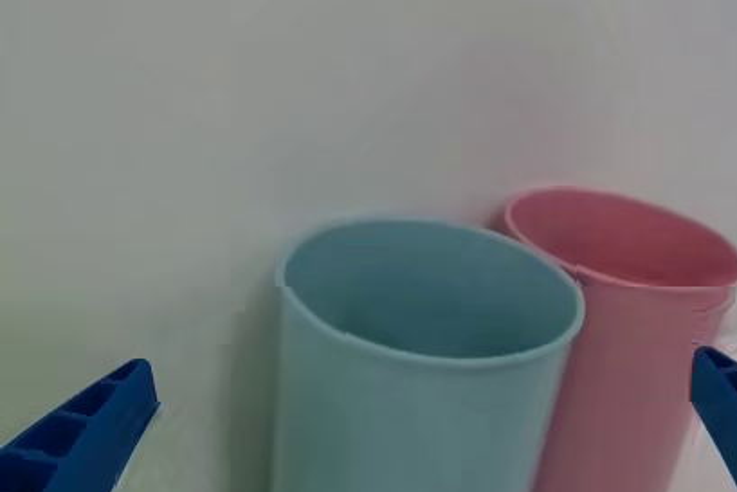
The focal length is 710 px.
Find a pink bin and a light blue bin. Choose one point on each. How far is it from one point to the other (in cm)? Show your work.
Pink bin: pixel (622, 413), depth ≈ 44.6 cm
Light blue bin: pixel (415, 400), depth ≈ 32.1 cm
Gap across the image ≈ 13.7 cm
Depth gap = 44.6 − 32.1 = 12.5 cm
Distance = √(gap across the image² + depth gap²) = √(13.7² + 12.5²) = 18.5 cm
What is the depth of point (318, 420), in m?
0.343
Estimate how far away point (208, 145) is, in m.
0.370
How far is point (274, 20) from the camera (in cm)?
36.8
